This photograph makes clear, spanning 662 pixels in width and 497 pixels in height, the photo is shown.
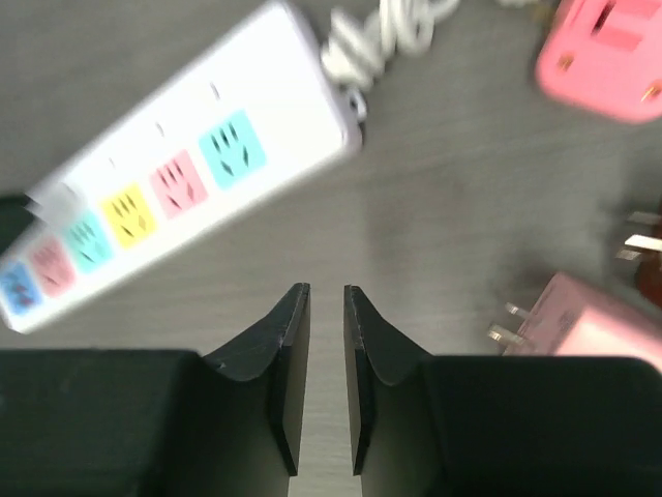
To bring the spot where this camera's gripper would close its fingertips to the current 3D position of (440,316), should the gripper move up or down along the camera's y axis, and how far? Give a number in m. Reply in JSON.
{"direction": "down", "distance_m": 0.020}

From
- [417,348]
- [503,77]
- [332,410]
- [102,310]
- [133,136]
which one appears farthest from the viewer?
[102,310]

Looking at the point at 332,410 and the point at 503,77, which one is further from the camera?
the point at 332,410

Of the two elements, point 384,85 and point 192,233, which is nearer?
point 384,85

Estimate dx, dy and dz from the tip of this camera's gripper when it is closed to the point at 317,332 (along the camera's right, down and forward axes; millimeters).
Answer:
(-7, 34, 101)

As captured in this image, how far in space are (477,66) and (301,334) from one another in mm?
157

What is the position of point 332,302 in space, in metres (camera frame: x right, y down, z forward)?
(0.000, 0.033, 0.243)

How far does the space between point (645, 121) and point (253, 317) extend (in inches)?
9.11

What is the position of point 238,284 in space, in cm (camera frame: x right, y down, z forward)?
(-6.1, 2.3, 26.3)

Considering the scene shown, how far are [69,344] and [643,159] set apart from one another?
40.1cm

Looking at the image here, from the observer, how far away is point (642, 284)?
18.2 cm

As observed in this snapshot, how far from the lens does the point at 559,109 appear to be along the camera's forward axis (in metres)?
0.187

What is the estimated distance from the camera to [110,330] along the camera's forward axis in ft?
1.012

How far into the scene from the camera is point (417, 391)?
0.037 meters

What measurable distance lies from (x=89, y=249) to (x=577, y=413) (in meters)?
0.287

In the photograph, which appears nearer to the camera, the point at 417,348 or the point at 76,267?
the point at 417,348

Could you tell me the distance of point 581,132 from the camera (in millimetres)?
186

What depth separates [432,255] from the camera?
0.717 ft

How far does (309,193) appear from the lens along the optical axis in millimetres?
235

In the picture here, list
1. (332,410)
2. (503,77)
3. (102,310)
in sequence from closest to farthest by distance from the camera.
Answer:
(503,77) < (332,410) < (102,310)

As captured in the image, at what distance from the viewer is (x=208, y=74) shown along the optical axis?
0.682 feet

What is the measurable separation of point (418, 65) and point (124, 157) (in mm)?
173

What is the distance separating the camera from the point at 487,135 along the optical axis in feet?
0.652

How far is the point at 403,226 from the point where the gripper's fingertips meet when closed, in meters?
0.088

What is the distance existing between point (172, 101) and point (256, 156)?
5.9 cm

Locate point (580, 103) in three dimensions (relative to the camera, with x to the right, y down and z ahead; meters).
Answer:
(0.109, -0.064, 0.176)

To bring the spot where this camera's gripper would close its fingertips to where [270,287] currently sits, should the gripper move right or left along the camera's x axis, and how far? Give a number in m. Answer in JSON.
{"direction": "left", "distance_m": 0.036}
